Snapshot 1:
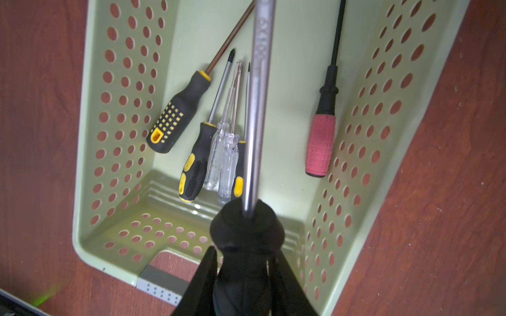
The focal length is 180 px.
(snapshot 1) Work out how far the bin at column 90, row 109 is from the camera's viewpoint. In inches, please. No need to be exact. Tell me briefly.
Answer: The bin at column 90, row 109 sits about 5 inches away.
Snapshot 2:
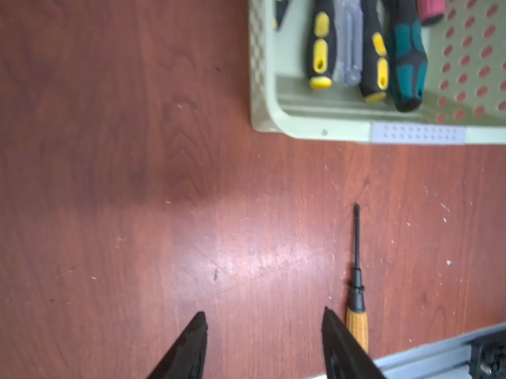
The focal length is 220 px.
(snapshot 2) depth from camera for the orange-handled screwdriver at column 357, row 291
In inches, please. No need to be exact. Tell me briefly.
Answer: The orange-handled screwdriver at column 357, row 291 sits about 9 inches away.
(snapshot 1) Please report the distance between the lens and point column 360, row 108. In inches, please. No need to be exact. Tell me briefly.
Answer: About 6 inches.
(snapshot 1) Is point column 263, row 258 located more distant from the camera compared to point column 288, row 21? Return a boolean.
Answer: false
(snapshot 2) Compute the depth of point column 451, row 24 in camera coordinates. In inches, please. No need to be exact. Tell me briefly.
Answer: Around 8 inches.
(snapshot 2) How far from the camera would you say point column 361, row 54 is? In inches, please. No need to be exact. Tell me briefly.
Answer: Maybe 8 inches.
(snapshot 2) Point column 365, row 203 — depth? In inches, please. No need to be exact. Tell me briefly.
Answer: The depth is 9 inches.
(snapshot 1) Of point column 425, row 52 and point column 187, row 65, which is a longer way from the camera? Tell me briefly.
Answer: Point column 187, row 65 is the more distant one.
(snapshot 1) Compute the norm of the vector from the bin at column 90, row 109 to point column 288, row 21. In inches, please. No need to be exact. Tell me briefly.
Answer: The distance is about 7 inches.
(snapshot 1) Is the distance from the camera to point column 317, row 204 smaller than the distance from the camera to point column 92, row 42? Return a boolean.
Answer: false
